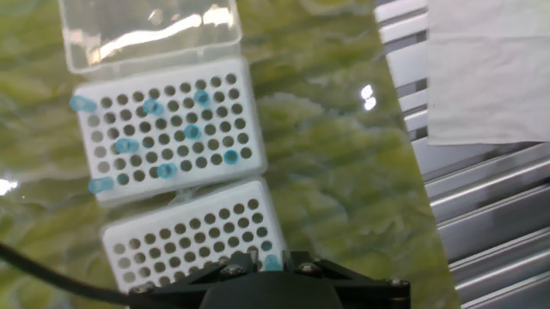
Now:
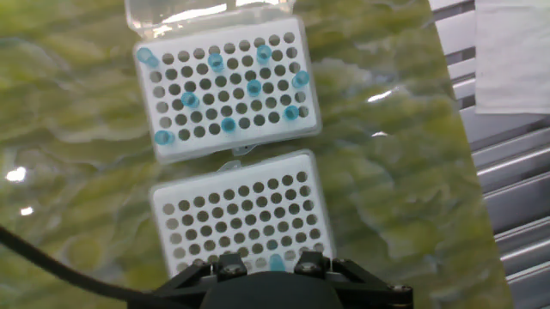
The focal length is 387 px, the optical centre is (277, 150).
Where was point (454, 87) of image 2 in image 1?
[405, 119]
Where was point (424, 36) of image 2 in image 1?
[375, 69]
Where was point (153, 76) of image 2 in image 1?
[91, 121]
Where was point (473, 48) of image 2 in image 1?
[424, 79]
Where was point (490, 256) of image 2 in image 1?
[445, 285]
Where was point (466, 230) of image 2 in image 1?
[420, 261]
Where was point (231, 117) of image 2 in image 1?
[172, 160]
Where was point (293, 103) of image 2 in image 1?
[236, 144]
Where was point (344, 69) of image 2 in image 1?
[295, 103]
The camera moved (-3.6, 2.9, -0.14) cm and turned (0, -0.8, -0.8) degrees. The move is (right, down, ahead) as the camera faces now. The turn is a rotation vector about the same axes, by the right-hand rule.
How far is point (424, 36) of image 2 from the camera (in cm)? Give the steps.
Same point in image 1: (375, 69)
Lens distortion: small
Corrected for the turn = (375, 69) rotated by (0, 0.8, 0.8) degrees = (382, 70)
Parallax in x = 382 - 424 = -42 px
Pixels from centre = 382 - 277 = 105 px
Depth = (focal length * move right - pixels from centre * move ahead) / parallax = (387 * (-3.6) - 105 * (-0.14)) / (-42) = (-1393.2 - (-14.7)) / (-42) = -1378.5 / (-42) = 32.8 cm
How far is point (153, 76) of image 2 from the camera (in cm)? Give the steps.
Same point in image 1: (91, 121)
Lens distortion: small
Corrected for the turn = (91, 121) rotated by (0, 0.8, 0.8) degrees = (98, 119)
Parallax in x = 98 - 153 = -55 px
Pixels from centre = 98 - 277 = -179 px
Depth = (focal length * move right - pixels from centre * move ahead) / parallax = (387 * (-3.6) - (-179) * (-0.14)) / (-55) = (-1393.2 - 25.06) / (-55) = -1418.26 / (-55) = 25.8 cm
